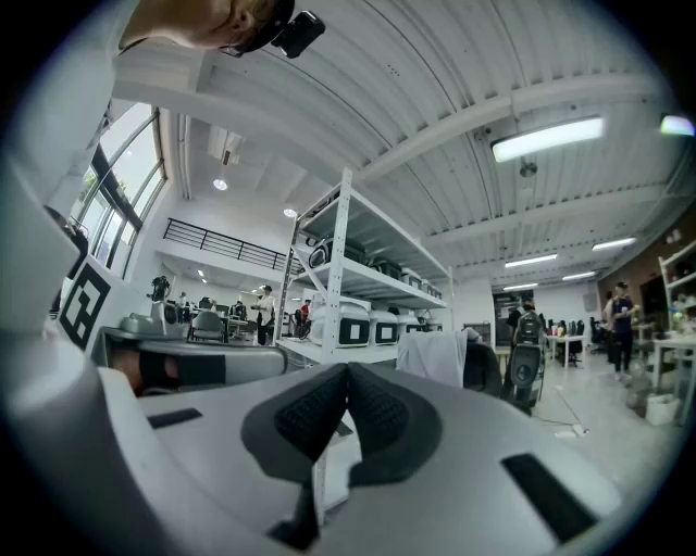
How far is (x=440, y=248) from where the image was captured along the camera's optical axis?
3.392m

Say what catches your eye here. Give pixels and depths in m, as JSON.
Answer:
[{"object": "garment", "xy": [433, 355], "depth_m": 0.335}]

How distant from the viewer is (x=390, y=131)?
125.4 cm

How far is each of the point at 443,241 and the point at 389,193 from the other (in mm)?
1471

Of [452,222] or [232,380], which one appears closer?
[232,380]

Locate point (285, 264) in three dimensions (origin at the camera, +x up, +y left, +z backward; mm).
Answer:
(103, 449, -1122)

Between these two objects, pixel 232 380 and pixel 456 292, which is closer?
pixel 232 380

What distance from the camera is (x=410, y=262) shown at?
1721mm

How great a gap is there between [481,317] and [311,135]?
6127mm

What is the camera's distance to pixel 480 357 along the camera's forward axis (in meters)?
0.322

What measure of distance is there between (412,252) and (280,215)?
18.180 ft

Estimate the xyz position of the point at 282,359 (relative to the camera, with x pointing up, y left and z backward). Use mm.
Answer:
(-62, 50, -112)

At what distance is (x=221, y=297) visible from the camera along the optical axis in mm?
5574

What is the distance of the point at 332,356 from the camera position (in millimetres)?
603

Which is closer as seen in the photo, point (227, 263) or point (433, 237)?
point (433, 237)

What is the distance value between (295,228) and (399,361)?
1.149 metres

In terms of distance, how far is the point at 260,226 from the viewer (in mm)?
5253

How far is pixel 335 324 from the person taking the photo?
0.636 meters
